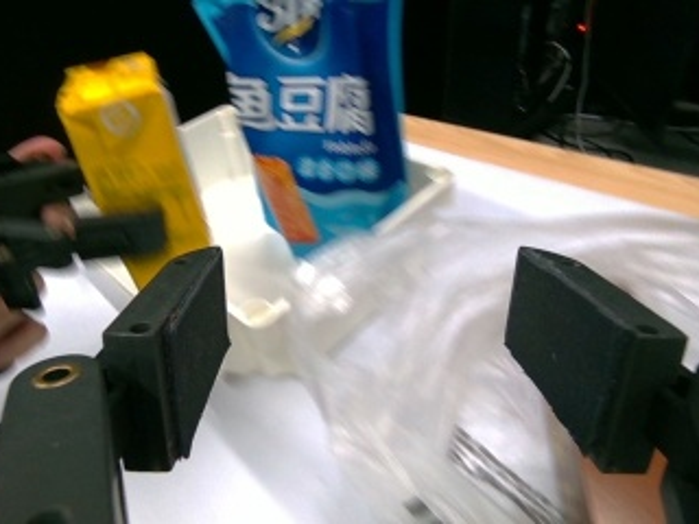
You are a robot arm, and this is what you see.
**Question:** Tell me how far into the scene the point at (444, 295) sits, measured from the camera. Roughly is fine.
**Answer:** 11 in

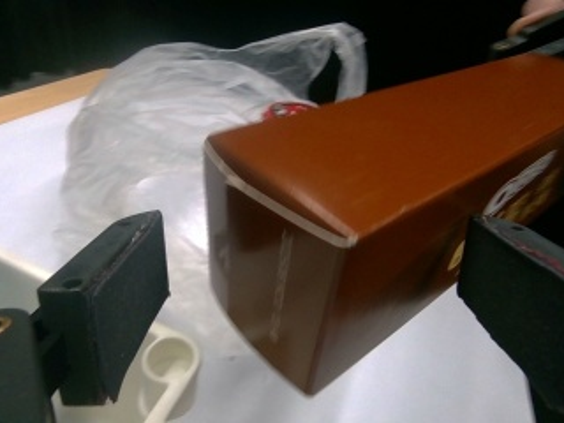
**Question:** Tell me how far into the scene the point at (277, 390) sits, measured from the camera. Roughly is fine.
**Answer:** 8 in

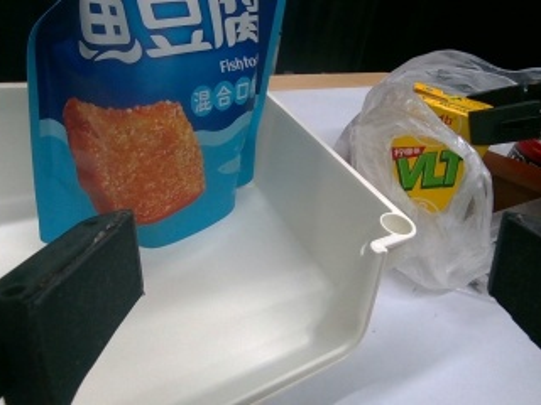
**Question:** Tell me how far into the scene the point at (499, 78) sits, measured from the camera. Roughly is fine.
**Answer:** 15 in

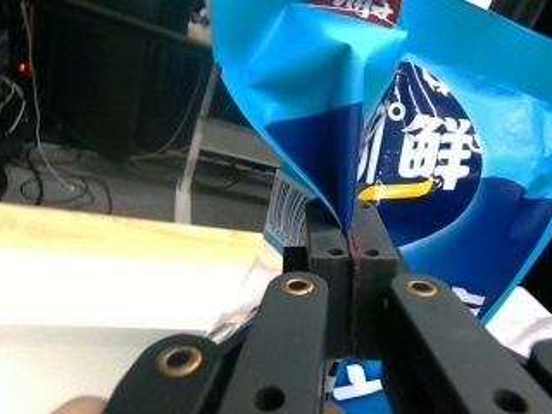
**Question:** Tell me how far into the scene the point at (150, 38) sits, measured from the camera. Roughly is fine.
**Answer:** 36 in

